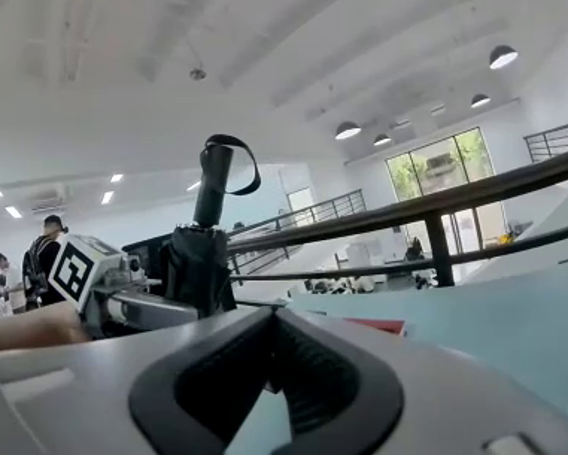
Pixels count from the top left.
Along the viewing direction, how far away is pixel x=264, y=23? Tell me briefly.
Estimated at 8.1 feet.
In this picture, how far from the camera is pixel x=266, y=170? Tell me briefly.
Around 23.2 feet.
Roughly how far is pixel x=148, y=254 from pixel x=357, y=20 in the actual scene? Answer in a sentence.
The distance is about 14.1 feet.
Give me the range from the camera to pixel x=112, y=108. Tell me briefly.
8.6 feet, roughly.
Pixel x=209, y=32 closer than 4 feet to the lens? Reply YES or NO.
NO
